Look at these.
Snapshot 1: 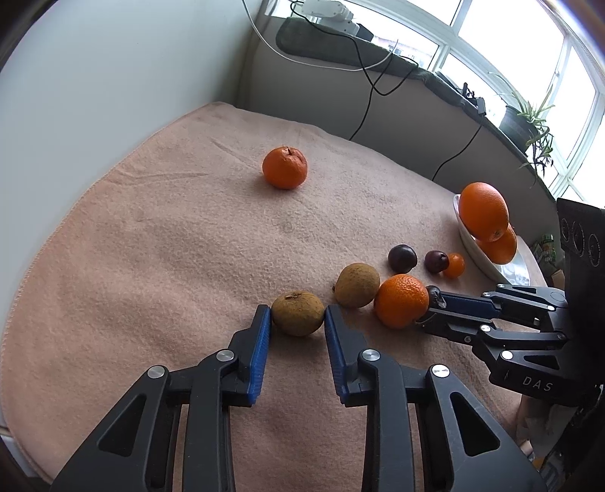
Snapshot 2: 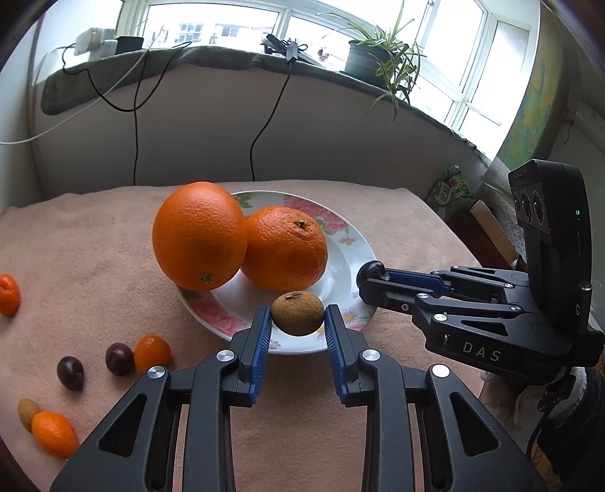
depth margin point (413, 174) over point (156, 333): 20.5 inches
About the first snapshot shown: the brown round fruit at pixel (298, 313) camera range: 4.4 inches
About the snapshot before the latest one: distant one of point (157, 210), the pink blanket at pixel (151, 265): Point (157, 210)
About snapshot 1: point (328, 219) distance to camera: 7.7 inches
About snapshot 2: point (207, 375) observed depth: 2.6 inches
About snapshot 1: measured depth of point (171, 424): 2.1 inches
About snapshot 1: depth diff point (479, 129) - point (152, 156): 7.8 inches
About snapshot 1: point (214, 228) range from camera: 6.0 inches
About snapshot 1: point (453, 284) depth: 7.7 inches
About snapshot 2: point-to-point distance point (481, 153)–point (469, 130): 46.0 inches
